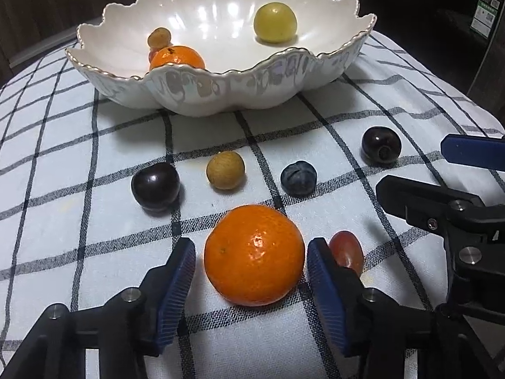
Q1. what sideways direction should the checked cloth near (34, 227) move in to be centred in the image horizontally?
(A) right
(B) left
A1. (A)

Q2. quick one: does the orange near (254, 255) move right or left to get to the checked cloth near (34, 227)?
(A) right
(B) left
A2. (B)

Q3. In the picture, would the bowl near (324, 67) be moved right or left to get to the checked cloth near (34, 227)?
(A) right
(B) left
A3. (B)

